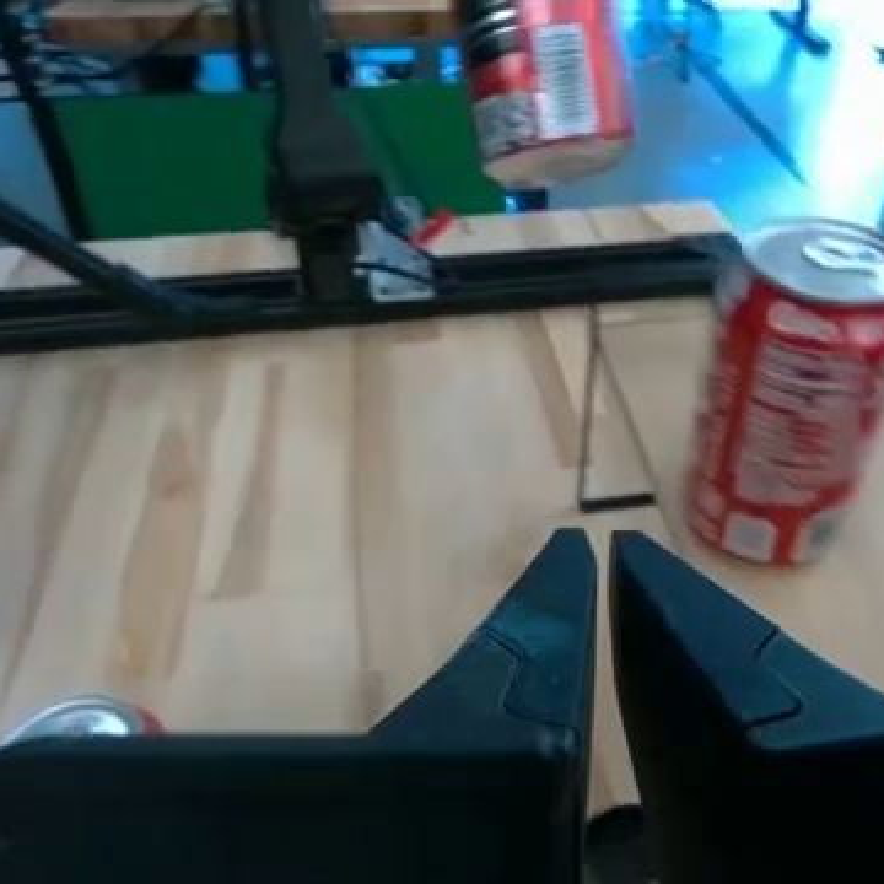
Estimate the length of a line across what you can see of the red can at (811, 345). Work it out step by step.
True size ≈ 12.5 cm
Edges: (777, 563), (831, 221)
Size in pixels = sqrt((831 - 777)^2 + (563 - 221)^2) = 346 px
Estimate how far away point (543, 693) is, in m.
0.063
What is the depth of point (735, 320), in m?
0.255
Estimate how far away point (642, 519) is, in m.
0.532
